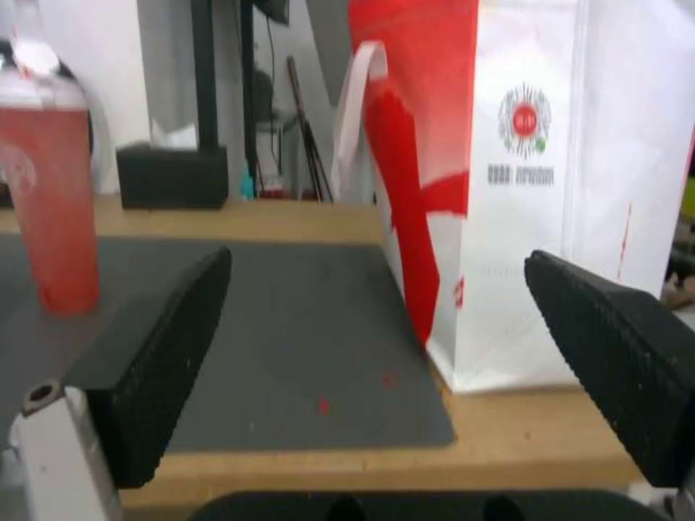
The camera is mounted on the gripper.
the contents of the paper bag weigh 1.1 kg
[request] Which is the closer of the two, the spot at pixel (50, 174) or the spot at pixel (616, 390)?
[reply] The spot at pixel (616, 390).
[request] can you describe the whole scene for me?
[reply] a light wooden table holds a dark gray mat, with a cup of red drink on the left and a red and white paper bag standing on the right. two black gripper fingers come in from the sides near the camera. behind the table there are dark posts, a black base and some blurry clutter against a pale wall.
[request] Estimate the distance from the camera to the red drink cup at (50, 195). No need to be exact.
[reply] About 36 cm.
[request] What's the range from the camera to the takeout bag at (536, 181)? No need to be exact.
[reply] About 30 cm.
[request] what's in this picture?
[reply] a gripper's two dark fingers reach over a wooden table with a gray mat, a red drink in a clear cup, and a red and white paper bag.
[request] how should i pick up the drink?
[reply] gently around the sides, keeping it upright
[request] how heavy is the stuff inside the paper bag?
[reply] the contents of the paper bag weigh 1.1 kg.
